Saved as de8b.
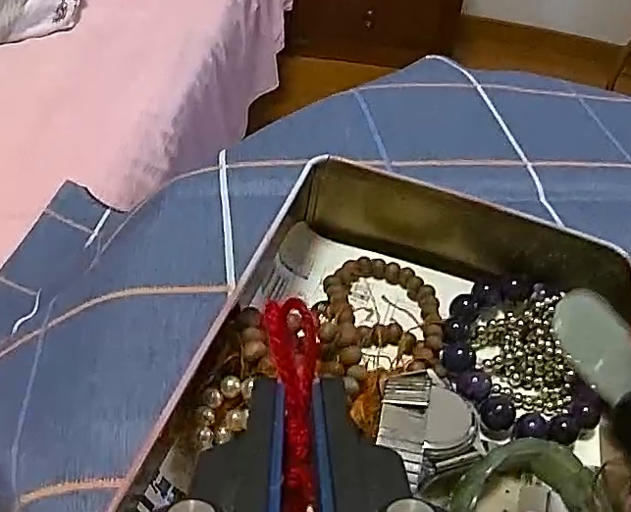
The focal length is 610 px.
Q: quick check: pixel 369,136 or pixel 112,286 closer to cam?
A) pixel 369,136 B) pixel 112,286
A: B) pixel 112,286
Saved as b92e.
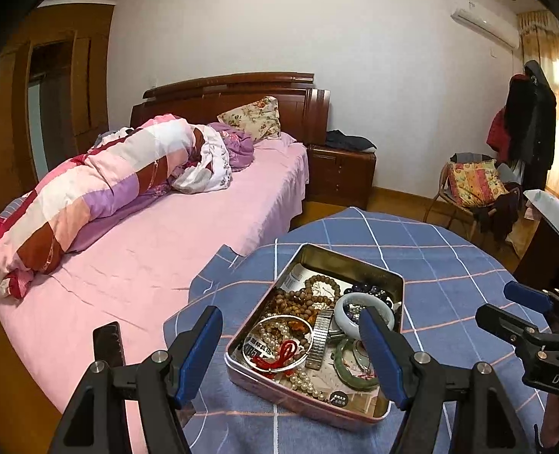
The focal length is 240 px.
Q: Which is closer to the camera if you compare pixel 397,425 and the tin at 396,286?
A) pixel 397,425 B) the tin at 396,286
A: A) pixel 397,425
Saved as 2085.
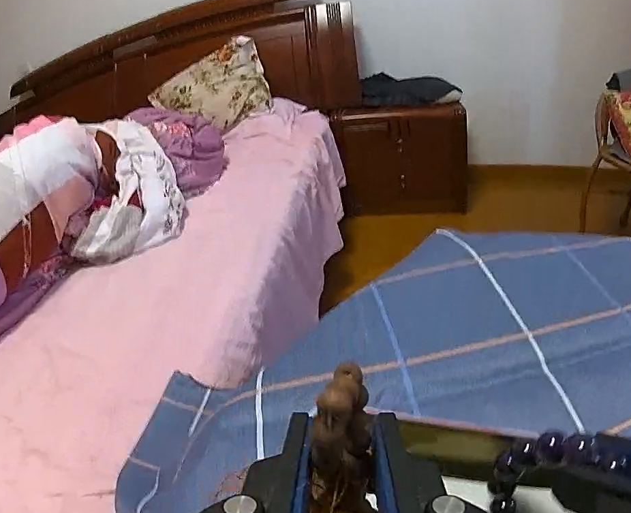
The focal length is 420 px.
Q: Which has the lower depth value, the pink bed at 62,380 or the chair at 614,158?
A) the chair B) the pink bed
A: B) the pink bed
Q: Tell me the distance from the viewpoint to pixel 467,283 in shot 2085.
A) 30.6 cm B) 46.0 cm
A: A) 30.6 cm
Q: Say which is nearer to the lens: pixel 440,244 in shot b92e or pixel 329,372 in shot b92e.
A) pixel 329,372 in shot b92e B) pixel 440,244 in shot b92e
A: A) pixel 329,372 in shot b92e
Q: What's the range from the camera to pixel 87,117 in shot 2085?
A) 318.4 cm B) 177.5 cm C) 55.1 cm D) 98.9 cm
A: B) 177.5 cm
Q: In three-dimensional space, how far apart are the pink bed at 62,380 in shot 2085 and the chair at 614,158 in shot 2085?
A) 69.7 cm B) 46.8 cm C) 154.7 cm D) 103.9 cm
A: C) 154.7 cm
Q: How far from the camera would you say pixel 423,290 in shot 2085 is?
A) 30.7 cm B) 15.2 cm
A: A) 30.7 cm
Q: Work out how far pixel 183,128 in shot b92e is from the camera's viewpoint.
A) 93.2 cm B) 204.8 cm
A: A) 93.2 cm
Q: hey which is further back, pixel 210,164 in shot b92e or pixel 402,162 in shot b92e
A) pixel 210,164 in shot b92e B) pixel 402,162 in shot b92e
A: B) pixel 402,162 in shot b92e
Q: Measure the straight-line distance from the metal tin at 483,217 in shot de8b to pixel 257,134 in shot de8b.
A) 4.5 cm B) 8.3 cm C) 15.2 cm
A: C) 15.2 cm
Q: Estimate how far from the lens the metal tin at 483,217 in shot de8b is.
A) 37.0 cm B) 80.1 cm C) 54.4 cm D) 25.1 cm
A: D) 25.1 cm
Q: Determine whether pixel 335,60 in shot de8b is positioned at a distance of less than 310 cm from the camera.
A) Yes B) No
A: A) Yes
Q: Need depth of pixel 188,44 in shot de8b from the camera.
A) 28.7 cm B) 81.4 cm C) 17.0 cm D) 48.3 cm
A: B) 81.4 cm
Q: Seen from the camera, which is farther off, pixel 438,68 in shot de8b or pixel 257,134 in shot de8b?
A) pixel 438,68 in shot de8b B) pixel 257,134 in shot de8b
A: A) pixel 438,68 in shot de8b
